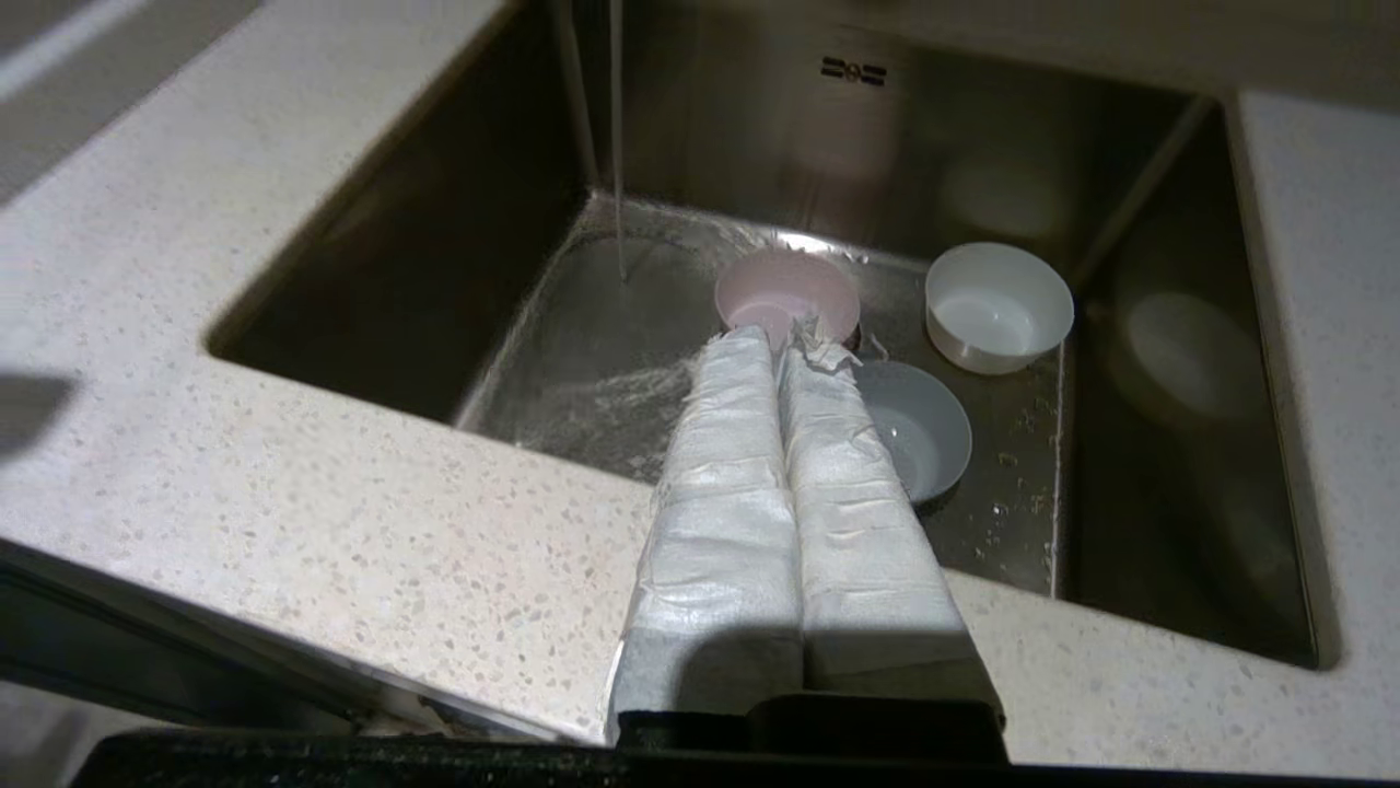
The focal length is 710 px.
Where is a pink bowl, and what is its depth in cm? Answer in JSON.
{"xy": [780, 286], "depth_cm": 62.3}
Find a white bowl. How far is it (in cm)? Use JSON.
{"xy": [999, 302], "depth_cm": 60.1}
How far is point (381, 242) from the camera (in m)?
0.44
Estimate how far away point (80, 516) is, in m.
0.28
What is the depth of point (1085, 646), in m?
0.26
